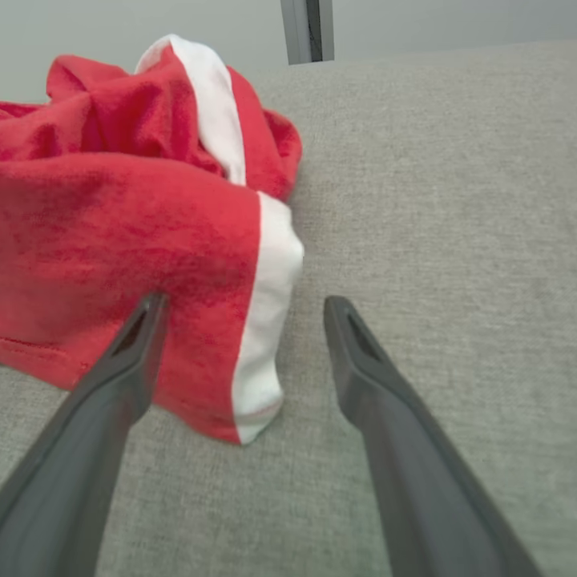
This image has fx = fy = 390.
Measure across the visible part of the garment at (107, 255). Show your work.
Actual size ≈ 14.2 cm
Opposite edges: (67, 387), (175, 36)
Apparent size = √((175 − 67)² + (387 − 36)²) = 367 px
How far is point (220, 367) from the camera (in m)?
0.102
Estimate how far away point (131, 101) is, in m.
0.132
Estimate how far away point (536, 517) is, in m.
0.088
